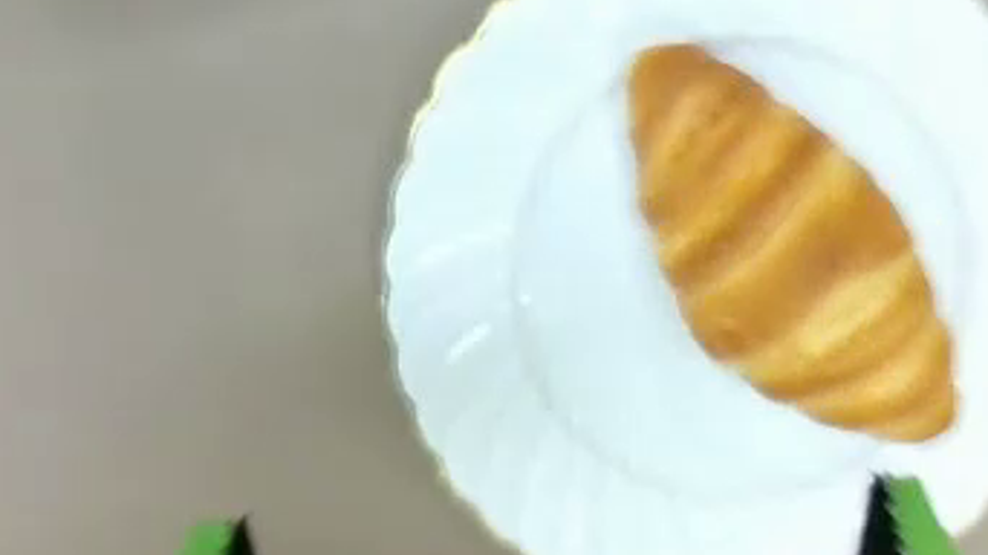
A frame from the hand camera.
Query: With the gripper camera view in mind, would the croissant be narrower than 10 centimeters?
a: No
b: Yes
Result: b
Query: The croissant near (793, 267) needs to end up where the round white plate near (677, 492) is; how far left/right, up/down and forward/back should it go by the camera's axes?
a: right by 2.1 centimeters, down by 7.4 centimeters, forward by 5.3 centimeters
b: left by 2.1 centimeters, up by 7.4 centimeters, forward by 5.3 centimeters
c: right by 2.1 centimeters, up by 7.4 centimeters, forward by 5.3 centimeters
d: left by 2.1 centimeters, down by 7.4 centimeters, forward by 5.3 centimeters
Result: d
